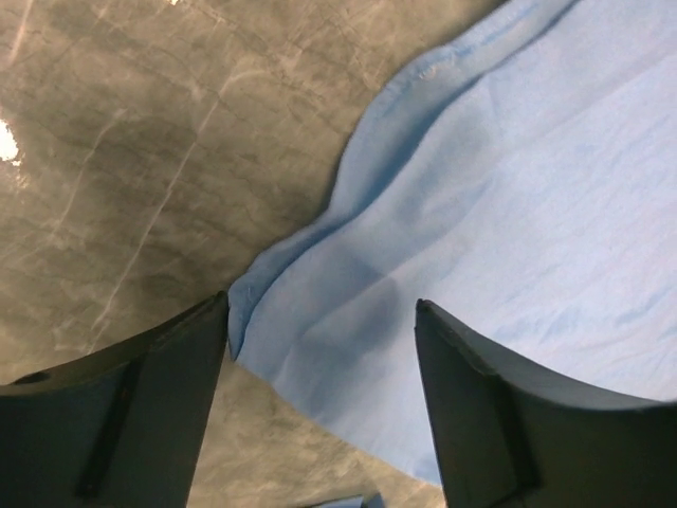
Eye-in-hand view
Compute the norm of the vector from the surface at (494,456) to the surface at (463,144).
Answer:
12.6 centimeters.
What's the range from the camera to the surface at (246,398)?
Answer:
18.0 centimeters.
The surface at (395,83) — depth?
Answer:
14.5 centimeters.
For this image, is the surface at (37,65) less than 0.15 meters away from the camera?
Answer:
Yes.
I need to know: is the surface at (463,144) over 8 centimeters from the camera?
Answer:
Yes.
